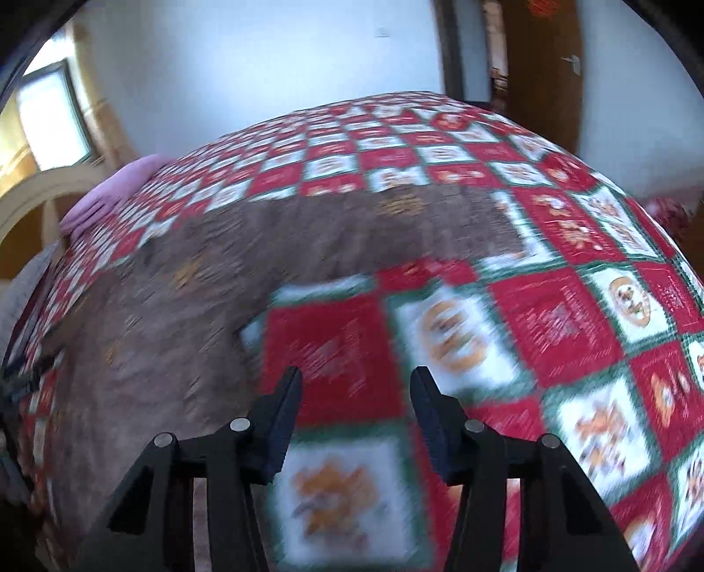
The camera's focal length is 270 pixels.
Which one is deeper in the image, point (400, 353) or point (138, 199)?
Point (138, 199).

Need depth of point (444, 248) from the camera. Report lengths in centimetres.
About 23.3 centimetres.

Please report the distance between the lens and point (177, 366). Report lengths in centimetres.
About 19.8 centimetres.

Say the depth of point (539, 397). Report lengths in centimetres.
About 13.6 centimetres.

